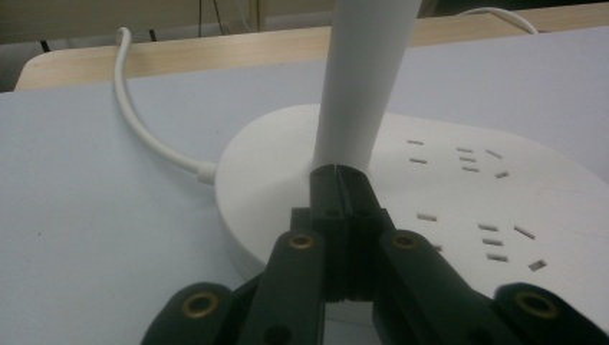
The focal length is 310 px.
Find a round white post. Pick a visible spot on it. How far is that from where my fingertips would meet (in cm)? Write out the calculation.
Where the fingertips would meet: at (331, 193), depth ≈ 11.4 cm
Round white post: at (372, 23), depth ≈ 8.0 cm
Ahead = object depth - fingertip depth = 8.0 - 11.4 = -3.4 cm
Right of the fingertips ≈ 0.8 cm
Down from the fingertips ≈ -4.6 cm
Total distance = sqrt(ahead^2 + right^2 + down^2) = sqrt((-3.4)^2 + 0.8^2 + (-4.6)^2) = 5.8 cm
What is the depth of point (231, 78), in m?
0.23
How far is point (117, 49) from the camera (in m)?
0.28
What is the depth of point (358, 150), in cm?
9.6
